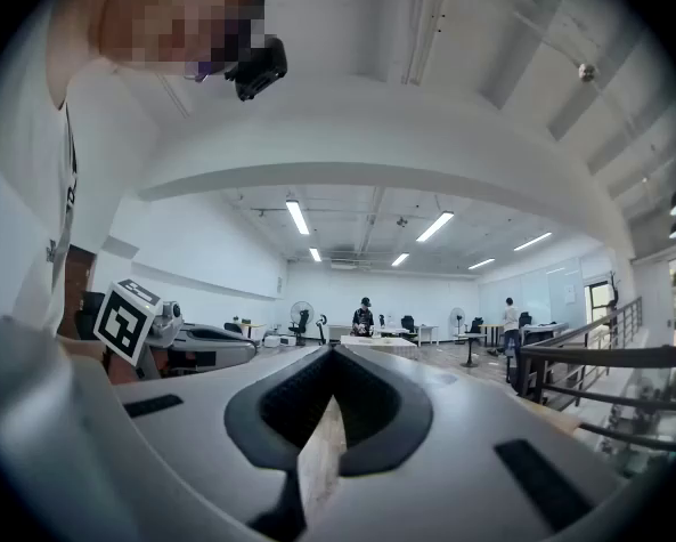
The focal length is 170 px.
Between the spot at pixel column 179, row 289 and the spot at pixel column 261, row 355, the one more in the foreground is the spot at pixel column 179, row 289.
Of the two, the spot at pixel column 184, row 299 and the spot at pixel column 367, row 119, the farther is the spot at pixel column 184, row 299.
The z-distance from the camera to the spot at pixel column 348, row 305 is 6.52 metres.
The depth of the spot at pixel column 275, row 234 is 5.10 metres.
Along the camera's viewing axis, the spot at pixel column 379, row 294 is 6.56 metres out.
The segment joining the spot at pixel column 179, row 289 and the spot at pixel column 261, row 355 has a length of 2.61 metres.
